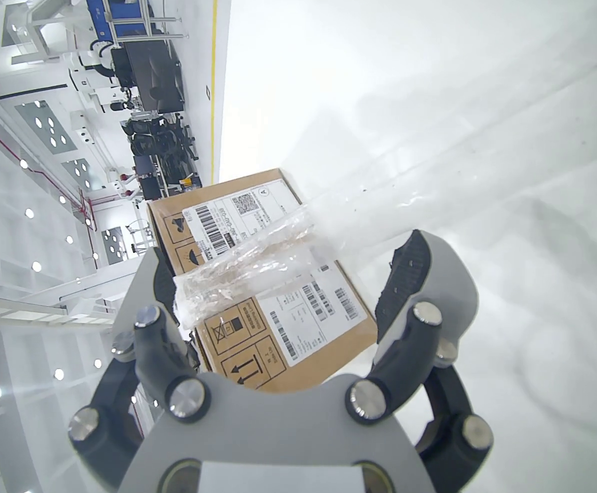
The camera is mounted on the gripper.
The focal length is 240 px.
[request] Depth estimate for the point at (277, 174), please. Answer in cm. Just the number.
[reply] 29.1
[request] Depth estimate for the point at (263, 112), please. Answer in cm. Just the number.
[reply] 28.6
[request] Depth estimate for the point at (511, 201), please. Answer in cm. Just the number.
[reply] 11.7
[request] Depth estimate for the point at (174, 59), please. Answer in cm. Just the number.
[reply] 312.8
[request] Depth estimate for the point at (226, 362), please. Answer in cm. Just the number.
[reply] 19.7
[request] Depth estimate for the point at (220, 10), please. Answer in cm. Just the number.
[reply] 156.9
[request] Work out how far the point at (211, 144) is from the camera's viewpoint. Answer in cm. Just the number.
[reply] 306.5
